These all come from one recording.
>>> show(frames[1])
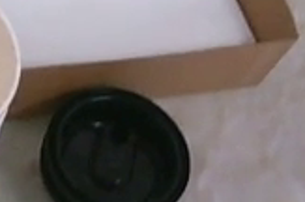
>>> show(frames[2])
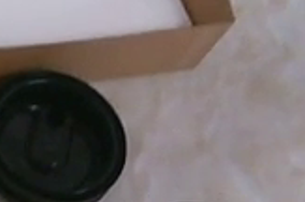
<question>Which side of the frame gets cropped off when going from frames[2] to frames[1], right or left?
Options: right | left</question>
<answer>right</answer>
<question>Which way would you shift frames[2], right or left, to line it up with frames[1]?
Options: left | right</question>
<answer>right</answer>
